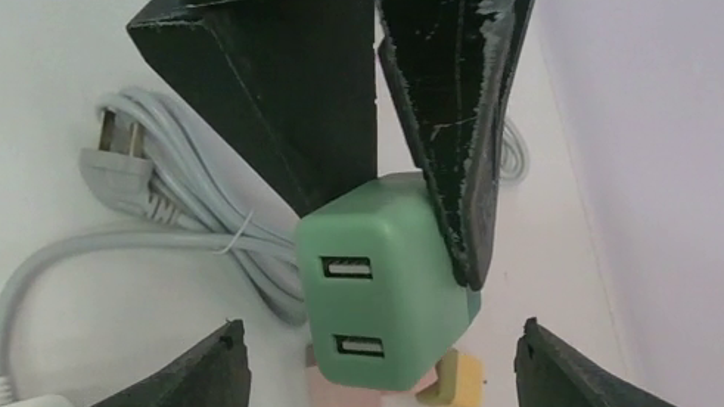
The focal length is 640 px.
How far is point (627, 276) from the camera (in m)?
0.695
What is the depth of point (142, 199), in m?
0.327
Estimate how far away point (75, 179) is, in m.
0.322
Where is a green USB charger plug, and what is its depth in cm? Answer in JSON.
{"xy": [391, 311], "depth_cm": 13.2}
